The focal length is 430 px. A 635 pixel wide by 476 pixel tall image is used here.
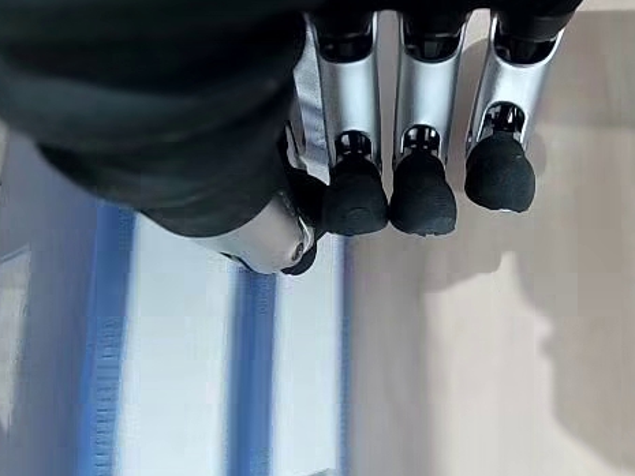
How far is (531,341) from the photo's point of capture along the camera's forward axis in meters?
0.15

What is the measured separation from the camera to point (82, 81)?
0.04 metres

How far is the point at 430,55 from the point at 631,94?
0.247 ft

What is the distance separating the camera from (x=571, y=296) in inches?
5.68

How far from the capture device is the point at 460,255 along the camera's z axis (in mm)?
173

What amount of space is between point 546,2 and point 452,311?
0.403 ft

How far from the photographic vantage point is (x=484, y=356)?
16.4cm

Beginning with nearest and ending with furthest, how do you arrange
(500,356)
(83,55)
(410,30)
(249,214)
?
(83,55) < (249,214) < (410,30) < (500,356)

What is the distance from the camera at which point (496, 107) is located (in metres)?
0.12

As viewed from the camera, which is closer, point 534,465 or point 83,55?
point 83,55

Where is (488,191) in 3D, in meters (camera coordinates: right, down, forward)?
(0.045, -0.012, 0.111)

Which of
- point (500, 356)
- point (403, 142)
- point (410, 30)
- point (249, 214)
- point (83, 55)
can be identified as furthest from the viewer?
point (500, 356)

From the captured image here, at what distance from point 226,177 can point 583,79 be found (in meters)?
0.14

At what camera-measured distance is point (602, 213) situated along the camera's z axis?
0.14 metres

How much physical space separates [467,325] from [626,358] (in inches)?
2.07

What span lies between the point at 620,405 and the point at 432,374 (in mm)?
66

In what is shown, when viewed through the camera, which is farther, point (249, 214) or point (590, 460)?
point (590, 460)

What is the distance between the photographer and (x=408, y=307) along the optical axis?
186 millimetres

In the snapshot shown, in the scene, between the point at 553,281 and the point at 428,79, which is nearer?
the point at 428,79

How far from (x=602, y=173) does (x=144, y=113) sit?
0.479 ft

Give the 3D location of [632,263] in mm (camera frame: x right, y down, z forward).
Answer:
(99, 8, 132)

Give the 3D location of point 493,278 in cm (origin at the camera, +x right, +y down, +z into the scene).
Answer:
(6.8, 1.6, 16.3)

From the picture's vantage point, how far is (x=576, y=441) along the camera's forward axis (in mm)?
140
